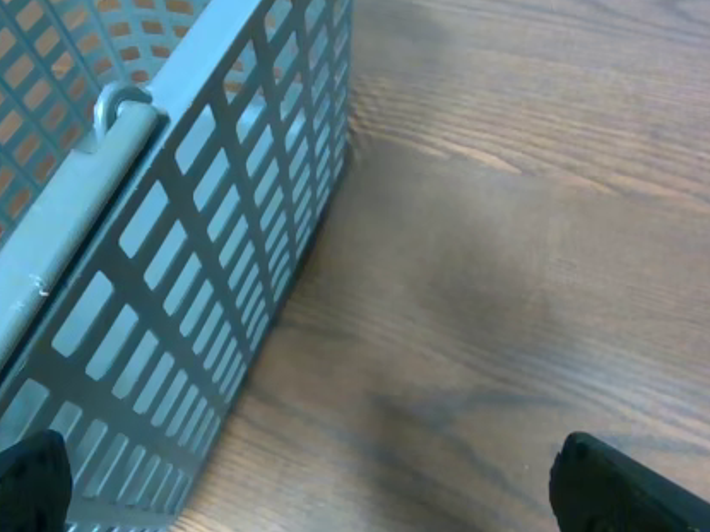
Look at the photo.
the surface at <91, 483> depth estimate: 8 inches
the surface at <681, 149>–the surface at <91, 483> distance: 19 inches
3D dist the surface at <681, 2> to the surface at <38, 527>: 27 inches
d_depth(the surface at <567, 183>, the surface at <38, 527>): 15 inches
